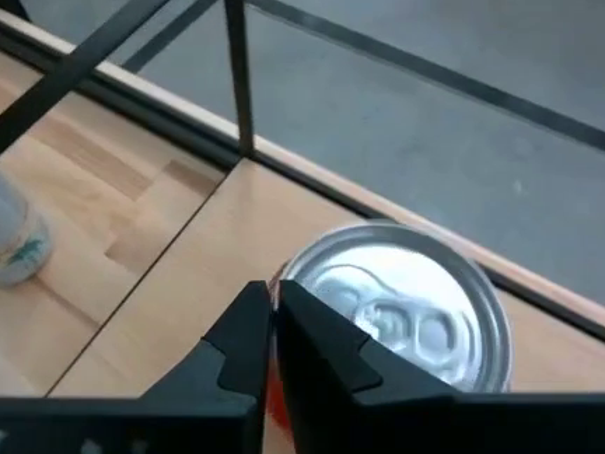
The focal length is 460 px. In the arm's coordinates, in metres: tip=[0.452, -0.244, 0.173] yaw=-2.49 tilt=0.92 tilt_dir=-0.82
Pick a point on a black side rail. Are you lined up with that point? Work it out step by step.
Black side rail: pixel (237, 62)
Spot straight below the gripper: (295, 420)
Error right in the image ≈ -0.016 m
Error up in the image ≈ 0.139 m
Image right, in the arm's axes = (cos(yaw), sin(yaw)) = (cos(-2.49), sin(-2.49)) = (-0.795, -0.606)
Image up, in the arm's axes = (-sin(yaw), cos(yaw)) = (0.606, -0.795)
Move = error right × image right + error up × image up = -0.016 × (-0.795, -0.606) + 0.139 × (0.606, -0.795) = (0.097, -0.101) m
Goal = tip + move = (0.452, -0.244) + (0.097, -0.101) = (0.549, -0.345) m
Distance to move = √(0.097² + (-0.101)²) = 0.140 m
Lined up (within 0.02 m)? 0.140 ≥ 0.02, so no
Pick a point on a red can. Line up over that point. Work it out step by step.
Red can: pixel (394, 321)
Spot straight below the gripper: (295, 420)
Error right in the image ≈ 0.029 m
Error up in the image ≈ 0.000 m
Image right, in the arm's axes = (cos(yaw), sin(yaw)) = (cos(-2.49), sin(-2.49)) = (-0.795, -0.606)
Image up, in the arm's axes = (-sin(yaw), cos(yaw)) = (0.606, -0.795)
Move = error right × image right + error up × image up = 0.029 × (-0.795, -0.606) + 0.000 × (0.606, -0.795) = (-0.023, -0.018) m
Goal = tip + move = (0.452, -0.244) + (-0.023, -0.018) = (0.429, -0.262) m
Distance to move = √((-0.023)² + (-0.018)²) = 0.029 m
Lined up already (within 0.02 m)? 0.029 ≥ 0.02, so no
